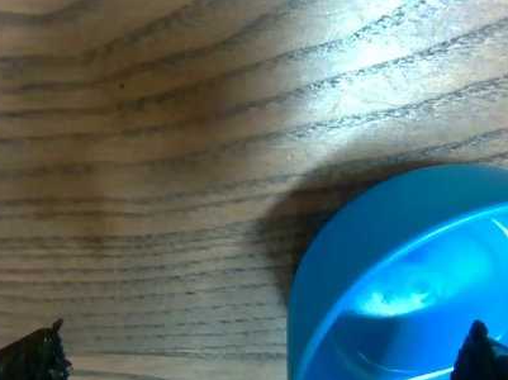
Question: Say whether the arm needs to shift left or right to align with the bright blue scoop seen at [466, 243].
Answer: Right.

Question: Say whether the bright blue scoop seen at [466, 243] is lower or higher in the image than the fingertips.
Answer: The bright blue scoop seen at [466, 243] is higher in the image.

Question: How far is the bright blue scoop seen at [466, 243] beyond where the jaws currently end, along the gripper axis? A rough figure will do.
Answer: 1 inch.

